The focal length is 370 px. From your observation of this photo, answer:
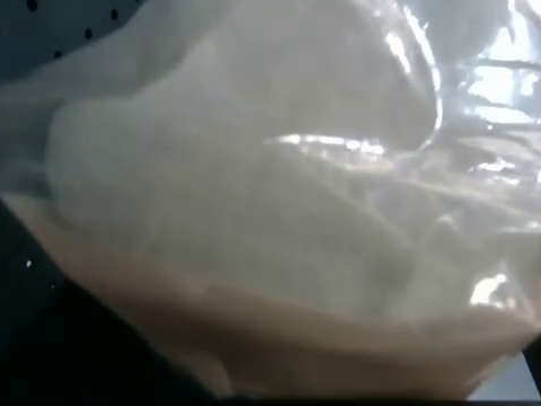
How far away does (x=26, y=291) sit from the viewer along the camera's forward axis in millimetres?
219

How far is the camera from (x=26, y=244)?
0.21m

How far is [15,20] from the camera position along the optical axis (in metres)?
0.18

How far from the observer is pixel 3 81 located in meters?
0.19

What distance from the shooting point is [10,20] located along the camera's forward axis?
182mm

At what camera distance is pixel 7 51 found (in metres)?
0.18

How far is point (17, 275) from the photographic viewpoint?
0.21m

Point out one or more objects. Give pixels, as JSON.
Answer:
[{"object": "tissue roll pack", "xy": [299, 203]}]

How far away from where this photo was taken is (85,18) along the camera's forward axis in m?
0.23
